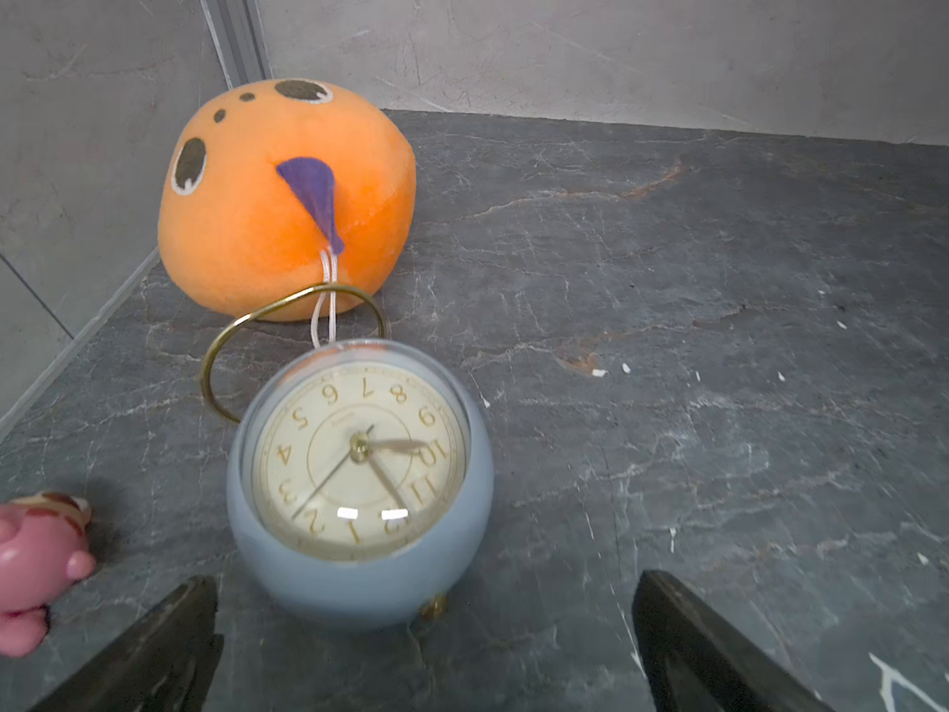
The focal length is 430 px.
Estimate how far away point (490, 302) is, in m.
0.241
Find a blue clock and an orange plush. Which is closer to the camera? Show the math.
Blue clock: at (360, 483), depth ≈ 12.9 cm
Orange plush: at (287, 199), depth ≈ 16.1 cm
Depths: 12.9 < 16.1
Closer: blue clock
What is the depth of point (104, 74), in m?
0.303
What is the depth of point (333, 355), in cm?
14.9
